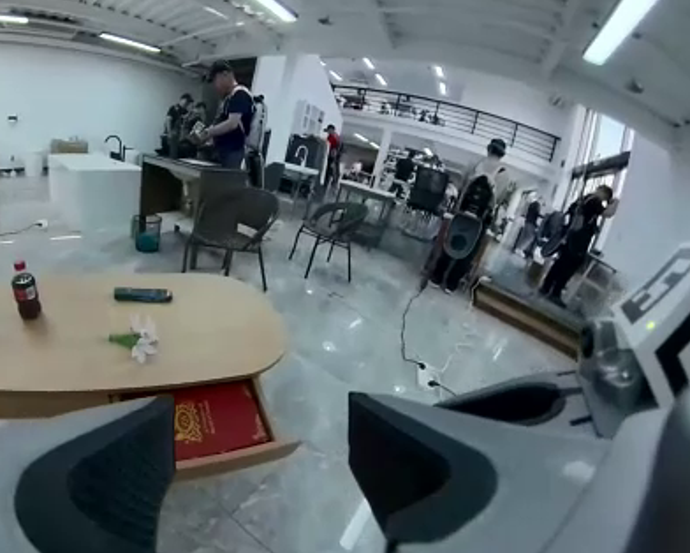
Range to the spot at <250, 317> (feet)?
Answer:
2.6 feet.
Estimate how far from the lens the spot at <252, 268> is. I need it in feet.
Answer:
7.0 feet.
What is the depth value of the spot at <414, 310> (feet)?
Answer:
8.0 feet.
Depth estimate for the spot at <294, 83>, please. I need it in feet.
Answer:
12.8 feet.
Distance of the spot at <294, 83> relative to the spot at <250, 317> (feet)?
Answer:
15.2 feet.
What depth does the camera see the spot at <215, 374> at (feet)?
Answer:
1.8 feet.
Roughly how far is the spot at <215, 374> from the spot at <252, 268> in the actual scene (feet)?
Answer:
5.5 feet.
